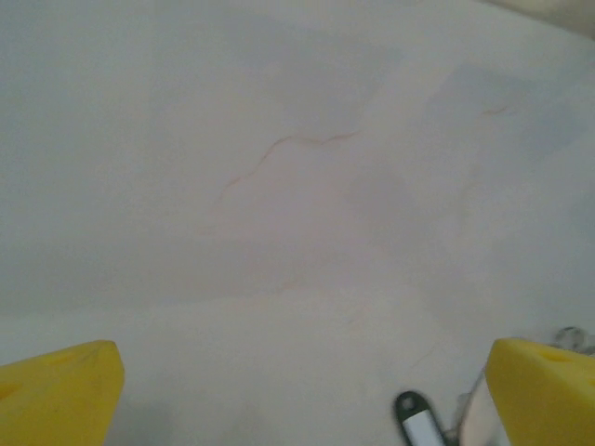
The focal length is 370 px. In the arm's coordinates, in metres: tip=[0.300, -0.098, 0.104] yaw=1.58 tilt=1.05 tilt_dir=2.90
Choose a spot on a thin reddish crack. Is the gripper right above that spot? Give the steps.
Thin reddish crack: at (304, 139)
Going straight down, the gripper lands at: (227, 396)
Gap right in the picture ≈ 0.039 m
Gap up in the picture ≈ 0.169 m
Picture right, in the arm's axes = (cos(yaw), sin(yaw)) = (cos(1.58), sin(1.58)) = (-0.009, 1.000)
Picture up, in the arm's axes = (-sin(yaw), cos(yaw)) = (-1.000, -0.009)
Move = gap right × picture right + gap up × picture up = 0.039 × (-0.009, 1.000) + 0.169 × (-1.000, -0.009) = (-0.169, 0.037) m
New position = tip + move = (0.300, -0.098) + (-0.169, 0.037) = (0.131, -0.061) m
Length of the move = √((-0.169)² + 0.037²) = 0.173 m
Lined up (within 0.02 m)? 0.173 ≥ 0.02, so no
